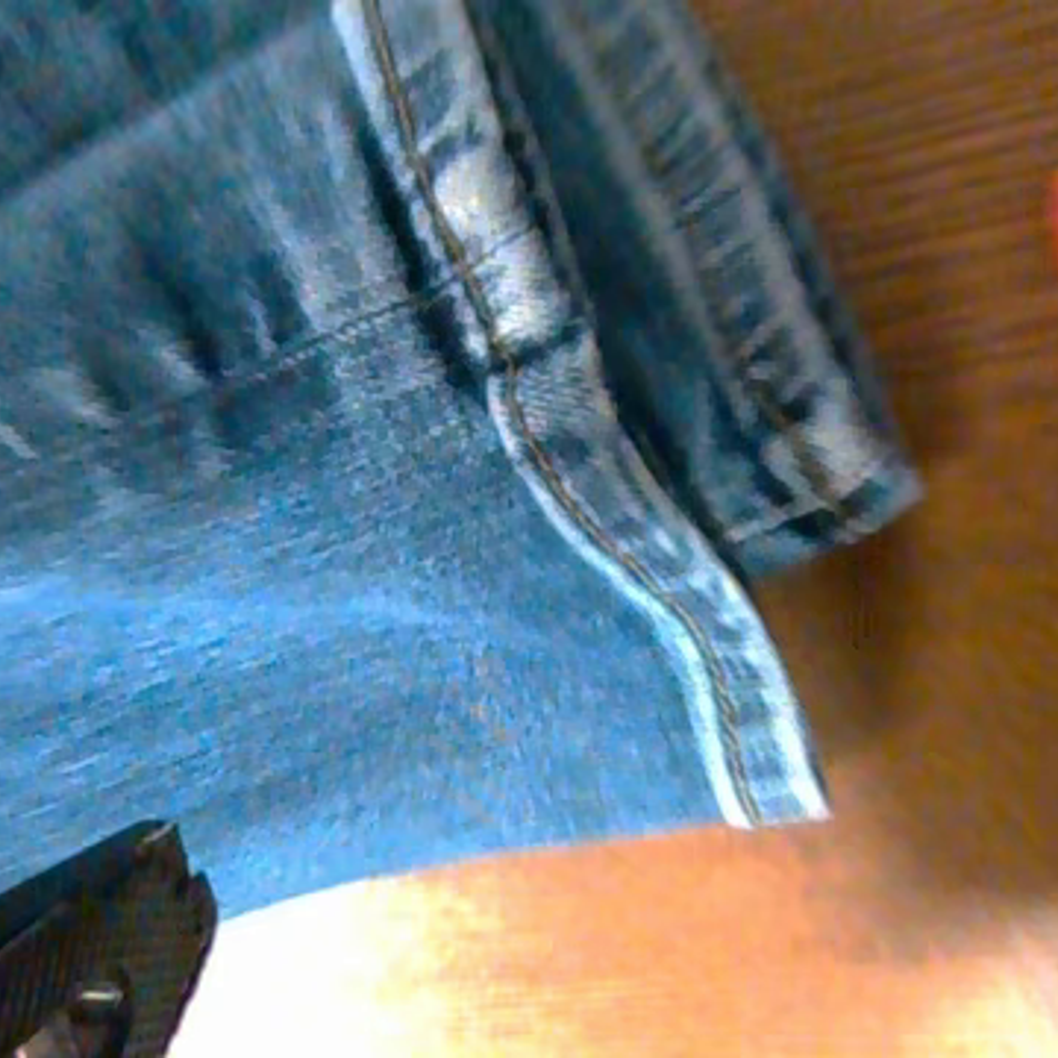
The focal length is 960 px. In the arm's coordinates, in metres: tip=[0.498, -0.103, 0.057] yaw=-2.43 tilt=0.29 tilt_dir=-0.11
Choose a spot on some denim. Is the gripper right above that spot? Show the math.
Denim: pixel (298, 398)
Spot straight below the gripper: (707, 687)
Offset right in the picture ≈ -0.055 m
Offset up in the picture ≈ 0.043 m
Picture right, in the arm's axes = (cos(yaw), sin(yaw)) = (cos(-2.43), sin(-2.43)) = (-0.757, -0.653)
Picture up, in the arm's axes = (-sin(yaw), cos(yaw)) = (0.653, -0.757)
Move = offset right × picture right + offset up × picture up = -0.055 × (-0.757, -0.653) + 0.043 × (0.653, -0.757) = (0.070, 0.003) m
Target = tip + move = (0.498, -0.103) + (0.070, 0.003) = (0.568, -0.100) m
Length of the move = √(0.070² + 0.003²) = 0.070 m
Lined up (within 0.02 m)? 0.070 ≥ 0.02, so no
